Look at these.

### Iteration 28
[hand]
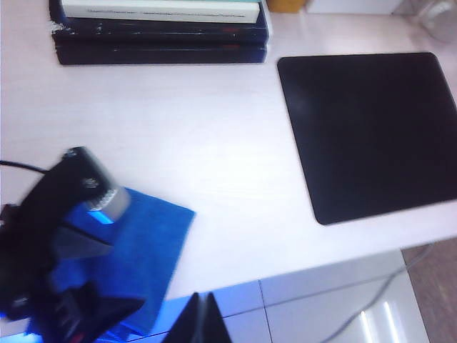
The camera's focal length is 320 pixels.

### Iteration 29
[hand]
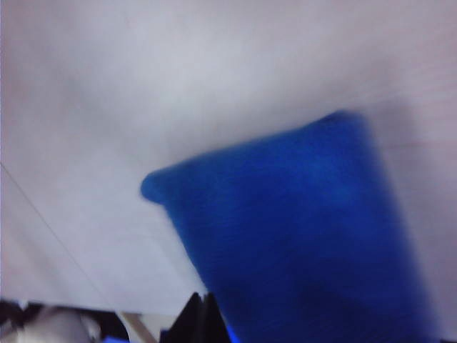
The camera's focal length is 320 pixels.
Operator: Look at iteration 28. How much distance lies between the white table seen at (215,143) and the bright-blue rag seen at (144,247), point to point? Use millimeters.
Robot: 172 millimeters.
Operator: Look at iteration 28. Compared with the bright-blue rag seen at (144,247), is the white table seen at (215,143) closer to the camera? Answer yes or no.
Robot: No.
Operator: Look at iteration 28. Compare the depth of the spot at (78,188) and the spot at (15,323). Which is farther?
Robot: The spot at (15,323).
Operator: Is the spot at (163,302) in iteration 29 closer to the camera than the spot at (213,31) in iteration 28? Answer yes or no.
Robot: Yes.
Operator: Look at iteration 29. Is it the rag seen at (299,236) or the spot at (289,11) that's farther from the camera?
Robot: The rag seen at (299,236).
